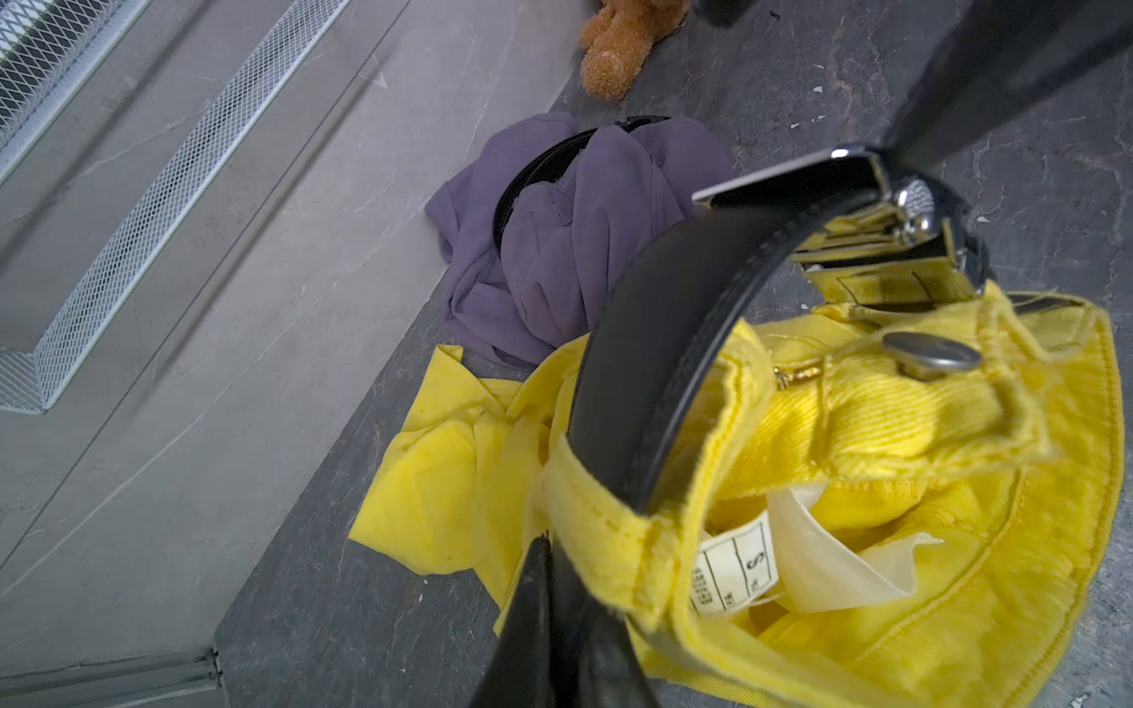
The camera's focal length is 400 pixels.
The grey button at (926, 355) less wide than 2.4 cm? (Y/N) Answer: Y
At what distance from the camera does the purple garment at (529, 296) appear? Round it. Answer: 38 cm
